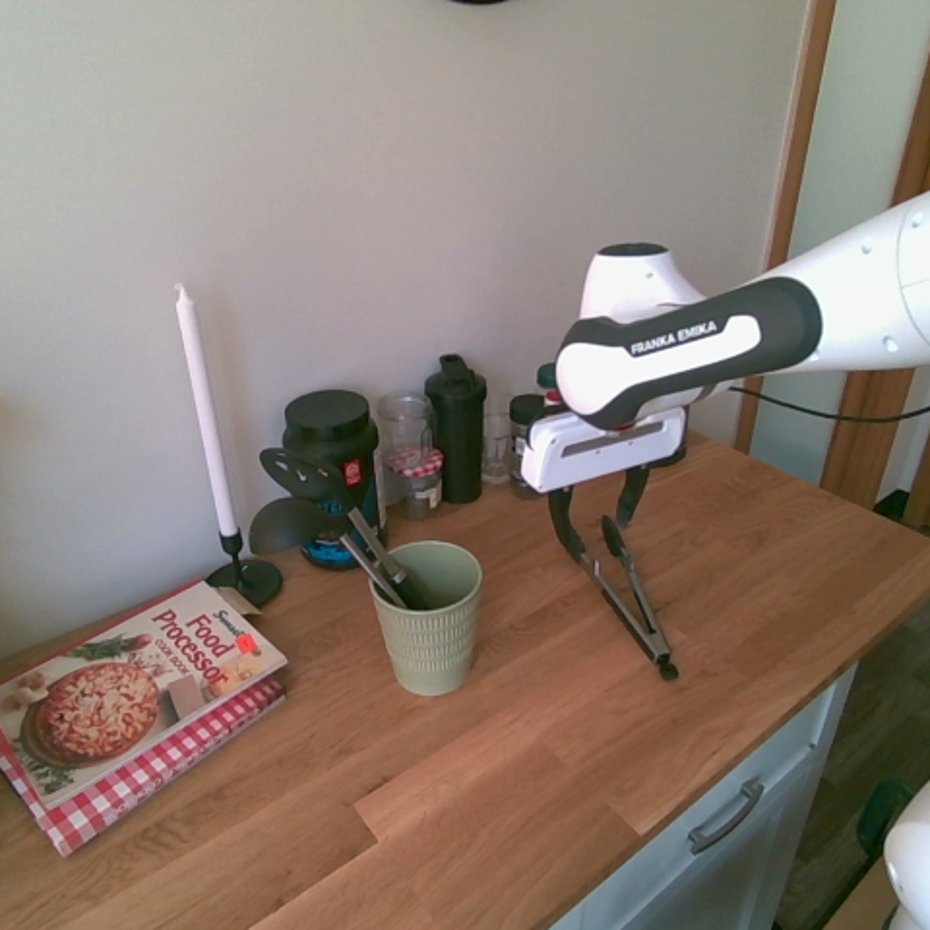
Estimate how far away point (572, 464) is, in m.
0.847
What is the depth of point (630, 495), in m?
0.930
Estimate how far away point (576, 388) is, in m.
0.679
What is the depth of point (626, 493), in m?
0.936
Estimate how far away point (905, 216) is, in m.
0.479
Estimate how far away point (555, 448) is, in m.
0.824
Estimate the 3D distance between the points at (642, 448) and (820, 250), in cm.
38.2
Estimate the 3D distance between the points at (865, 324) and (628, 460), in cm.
39.7
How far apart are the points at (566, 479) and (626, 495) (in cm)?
11.9
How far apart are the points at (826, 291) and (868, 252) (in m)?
0.033
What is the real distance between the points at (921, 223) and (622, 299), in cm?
30.6
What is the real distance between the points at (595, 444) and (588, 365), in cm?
20.2
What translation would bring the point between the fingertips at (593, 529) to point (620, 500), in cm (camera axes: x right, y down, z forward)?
3.4, -3.6, 0.5
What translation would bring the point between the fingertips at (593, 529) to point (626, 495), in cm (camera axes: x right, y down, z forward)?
3.8, -4.3, -1.0
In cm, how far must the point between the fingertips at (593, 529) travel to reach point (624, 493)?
5.9
